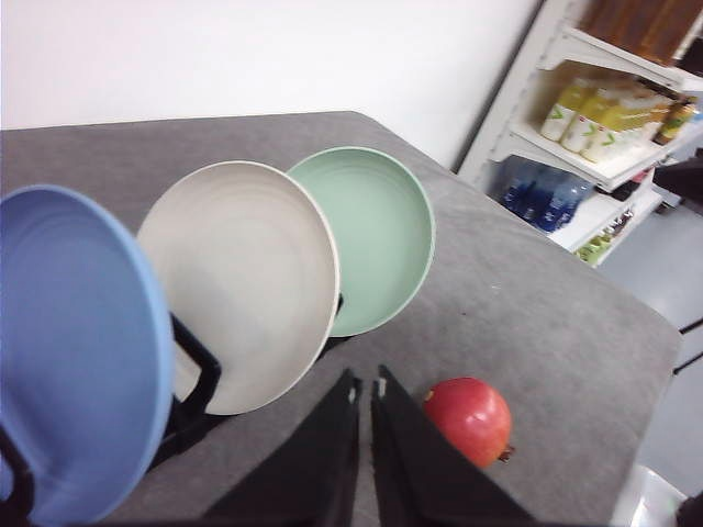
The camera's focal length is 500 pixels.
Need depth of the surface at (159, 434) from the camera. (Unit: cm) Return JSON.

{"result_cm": 27.1}

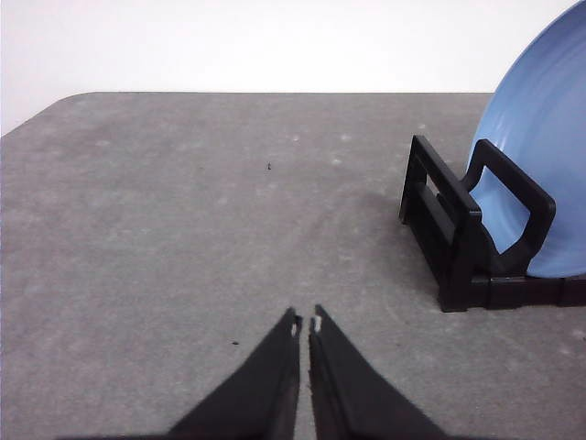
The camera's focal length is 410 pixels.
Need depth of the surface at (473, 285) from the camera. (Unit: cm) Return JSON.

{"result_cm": 28.5}

